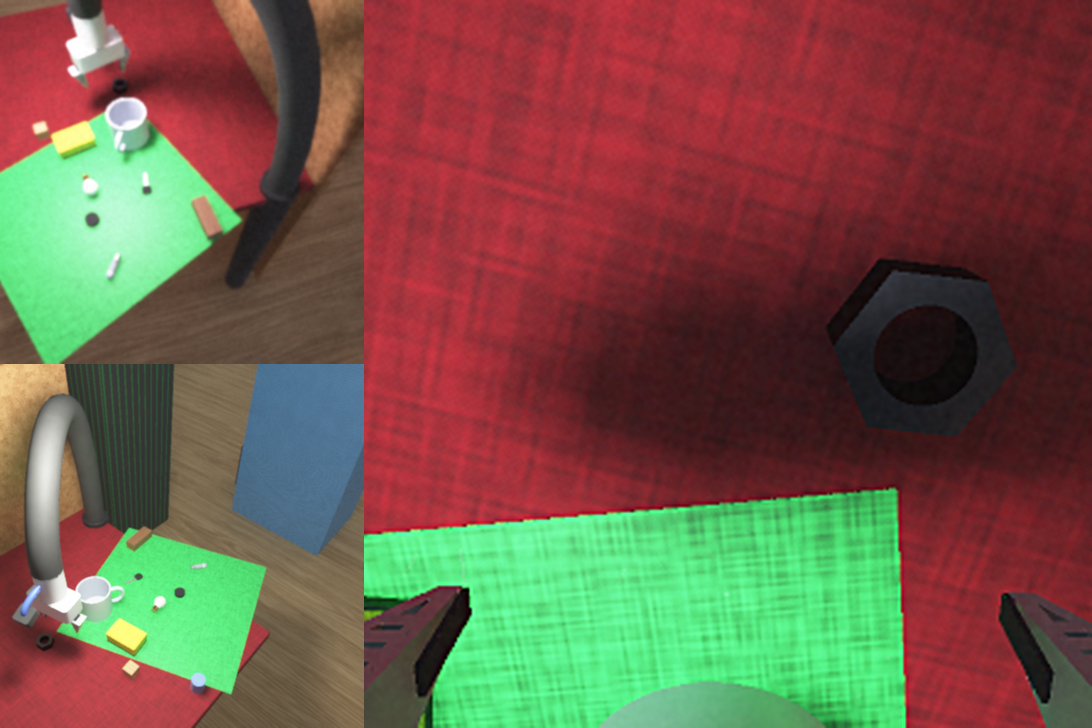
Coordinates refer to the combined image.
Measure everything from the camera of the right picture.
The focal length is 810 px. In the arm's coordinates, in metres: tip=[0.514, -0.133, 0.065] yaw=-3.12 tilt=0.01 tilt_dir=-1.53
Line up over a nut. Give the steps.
Nut: pixel (955, 379)
Where the gripper would land: (739, 430)
Gap right in the picture ≈ 0.053 m
Gap up in the picture ≈ 0.019 m
Picture right, in the arm's axes = (cos(yaw), sin(yaw)) = (cos(-3.12), sin(-3.12)) = (-1.000, -0.022)
Picture up, in the arm's axes = (-sin(yaw), cos(yaw)) = (0.022, -1.000)
Move = gap right × picture right + gap up × picture up = 0.053 × (-1.000, -0.022) + 0.019 × (0.022, -1.000) = (-0.053, -0.020) m
Goal = tip + move = (0.514, -0.133) + (-0.053, -0.020) = (0.461, -0.153) m
Distance to move = √((-0.053)² + (-0.020)²) = 0.057 m
Lined up before moving (within 0.02 m)? 0.057 ≥ 0.02, so no
